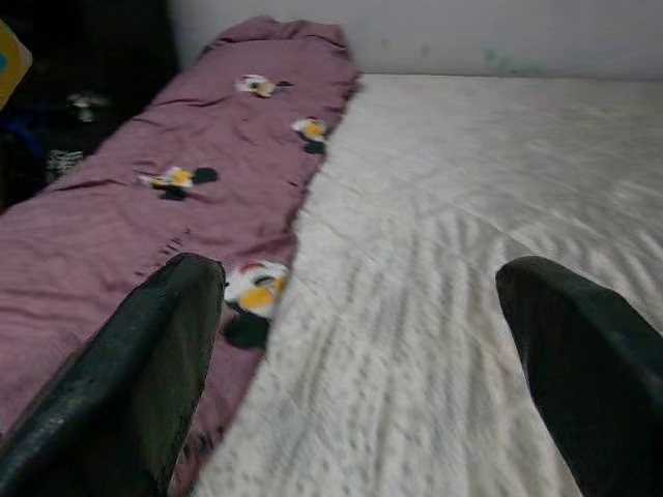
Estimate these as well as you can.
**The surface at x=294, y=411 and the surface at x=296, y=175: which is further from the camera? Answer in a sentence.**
Comparing the surface at x=294, y=411 with the surface at x=296, y=175, the object at greater depth is the surface at x=296, y=175.

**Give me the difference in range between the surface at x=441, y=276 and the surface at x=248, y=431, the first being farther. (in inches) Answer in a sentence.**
The additional distance from the camera to the surface at x=441, y=276, beyond the surface at x=248, y=431, is 6.1 in.

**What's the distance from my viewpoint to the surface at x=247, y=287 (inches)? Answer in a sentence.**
From the look of it, the surface at x=247, y=287 is 20.4 in from the camera.

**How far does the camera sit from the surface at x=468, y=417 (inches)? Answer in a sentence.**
From the viewpoint of this photo, the surface at x=468, y=417 is 15.5 in away.

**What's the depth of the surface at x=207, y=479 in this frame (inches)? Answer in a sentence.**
The z-distance from the camera to the surface at x=207, y=479 is 14.2 in.

